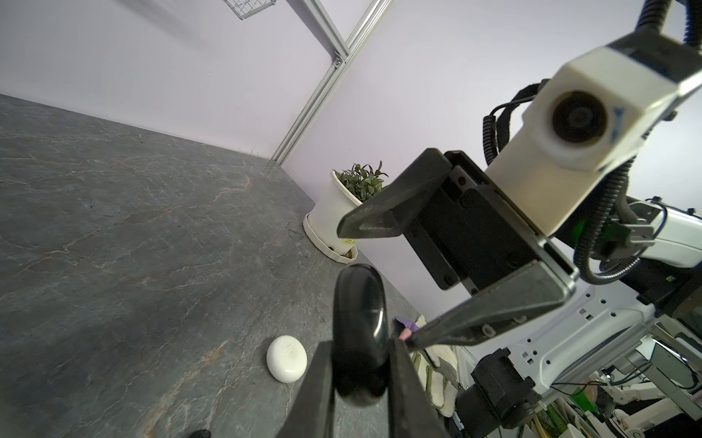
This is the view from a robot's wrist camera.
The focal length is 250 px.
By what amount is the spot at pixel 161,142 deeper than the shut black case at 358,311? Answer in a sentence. From the camera, the spot at pixel 161,142 is more distant than the shut black case at 358,311 by 37.6 centimetres.
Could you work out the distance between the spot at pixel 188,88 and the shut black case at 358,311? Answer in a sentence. The estimated distance from the shut black case at 358,311 to the spot at pixel 188,88 is 60.0 centimetres.
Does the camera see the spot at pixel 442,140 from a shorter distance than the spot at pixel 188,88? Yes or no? no
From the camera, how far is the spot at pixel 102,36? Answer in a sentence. The image puts the spot at pixel 102,36 at a depth of 36.3 centimetres.
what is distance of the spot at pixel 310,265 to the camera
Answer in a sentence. From the look of it, the spot at pixel 310,265 is 49.2 centimetres from the camera.
